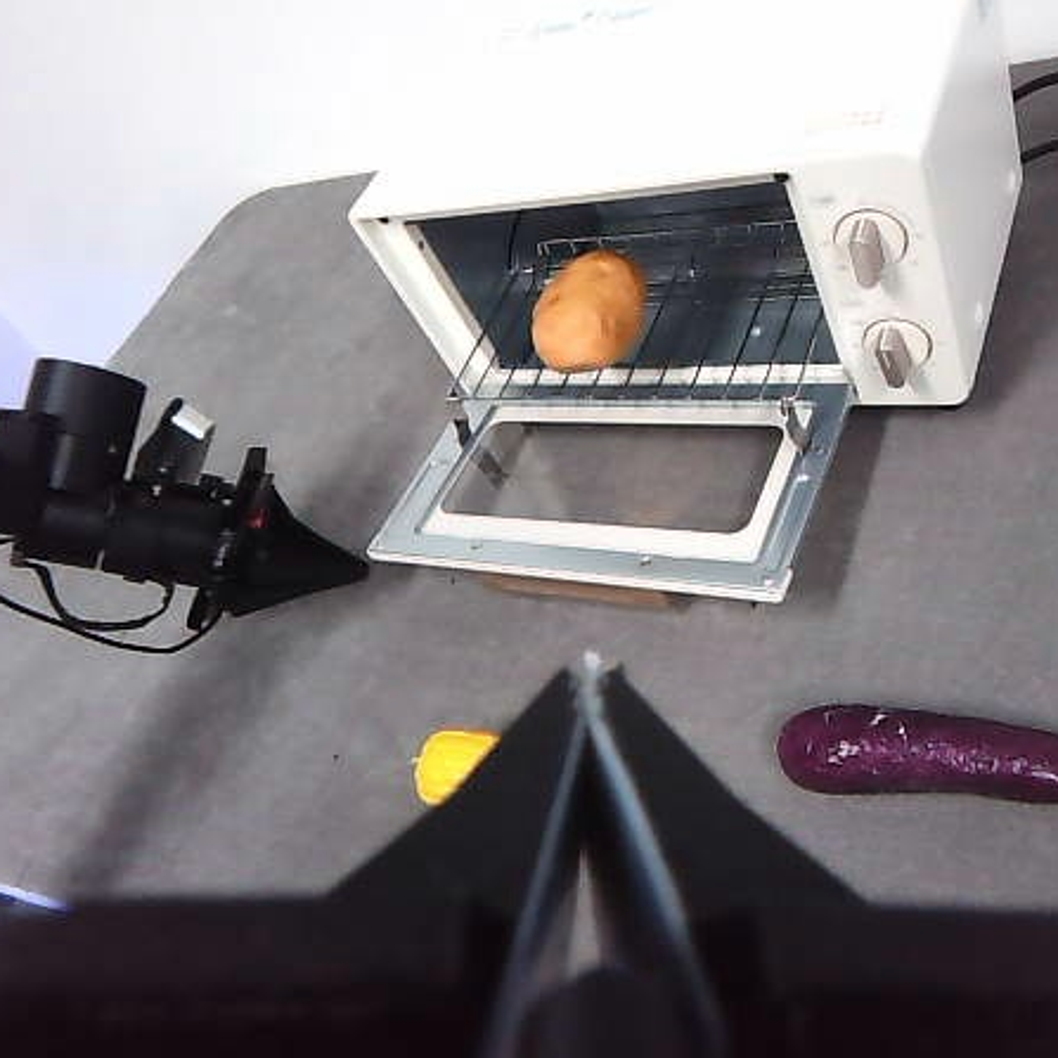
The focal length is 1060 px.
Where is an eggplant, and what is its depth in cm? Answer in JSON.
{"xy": [843, 749], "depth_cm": 50.1}
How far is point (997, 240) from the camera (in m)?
0.65
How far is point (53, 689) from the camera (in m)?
0.79
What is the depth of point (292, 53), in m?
1.04
